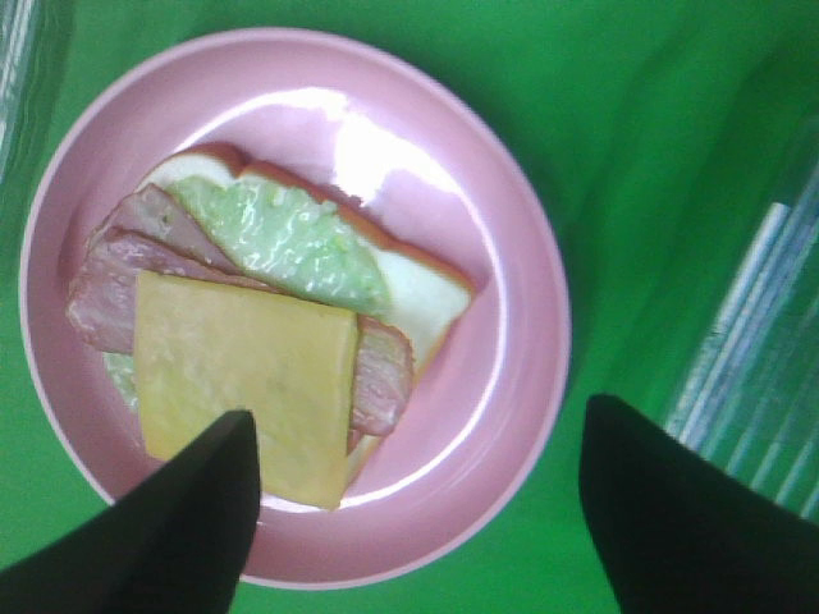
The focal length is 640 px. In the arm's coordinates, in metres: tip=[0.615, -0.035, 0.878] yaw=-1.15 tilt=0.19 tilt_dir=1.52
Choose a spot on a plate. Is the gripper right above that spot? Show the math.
Plate: at (316, 102)
Going straight down, the gripper lands at: (458, 283)
Gap right in the picture ≈ -0.056 m
Gap up in the picture ≈ 0.062 m
Picture right, in the arm's axes = (cos(yaw), sin(yaw)) = (cos(-1.15), sin(-1.15)) = (0.408, -0.913)
Picture up, in the arm's axes = (-sin(yaw), cos(yaw)) = (0.913, 0.408)
Move = gap right · picture right + gap up · picture up = -0.056 · (0.408, -0.913) + 0.062 · (0.913, 0.408) = (0.034, 0.076) m
Goal = tip + move = (0.615, -0.035) + (0.034, 0.076) = (0.649, 0.041) m
Length of the move = √(0.034² + 0.076²) = 0.083 m
Lined up (within 0.02 m)? 0.083 ≥ 0.02, so no
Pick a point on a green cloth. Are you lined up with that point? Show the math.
Green cloth: at (646, 115)
Going straight down, the gripper lands at: (458, 283)
Gap right in the picture ≈ 0.064 m
Gap up in the picture ≈ 0.060 m
Picture right, in the arm's axes = (cos(yaw), sin(yaw)) = (cos(-1.15), sin(-1.15)) = (0.408, -0.913)
Picture up, in the arm's axes = (-sin(yaw), cos(yaw)) = (0.913, 0.408)
Move = gap right · picture right + gap up · picture up = 0.064 · (0.408, -0.913) + 0.060 · (0.913, 0.408) = (0.081, -0.034) m
Goal = tip + move = (0.615, -0.035) + (0.081, -0.034) = (0.696, -0.069) m
Length of the move = √(0.081² + (-0.034)²) = 0.088 m
Lined up (within 0.02 m)? 0.088 ≥ 0.02, so no
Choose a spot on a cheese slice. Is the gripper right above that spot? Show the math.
Cheese slice: at (220, 348)
Going straight down, the gripper lands at: (458, 283)
Gap right in the picture ≈ -0.086 m
Gap up in the picture ≈ -0.026 m
Picture right, in the arm's axes = (cos(yaw), sin(yaw)) = (cos(-1.15), sin(-1.15)) = (0.408, -0.913)
Picture up, in the arm's axes = (-sin(yaw), cos(yaw)) = (0.913, 0.408)
Move = gap right · picture right + gap up · picture up = -0.086 · (0.408, -0.913) + (-0.026) · (0.913, 0.408) = (-0.059, 0.068) m
Goal = tip + move = (0.615, -0.035) + (-0.059, 0.068) = (0.556, 0.033) m
Length of the move = √((-0.059)² + 0.068²) = 0.090 m
Lined up (within 0.02 m)? 0.090 ≥ 0.02, so no
